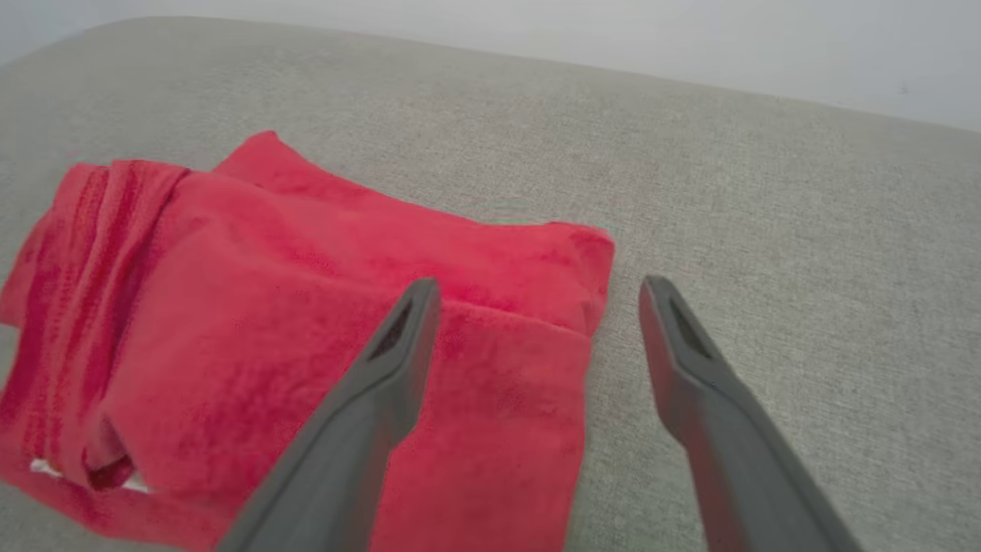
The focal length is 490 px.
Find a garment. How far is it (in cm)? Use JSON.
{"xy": [204, 288], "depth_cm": 13.6}
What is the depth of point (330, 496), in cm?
6.5
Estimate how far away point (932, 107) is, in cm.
48.3
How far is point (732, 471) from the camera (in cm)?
6.3
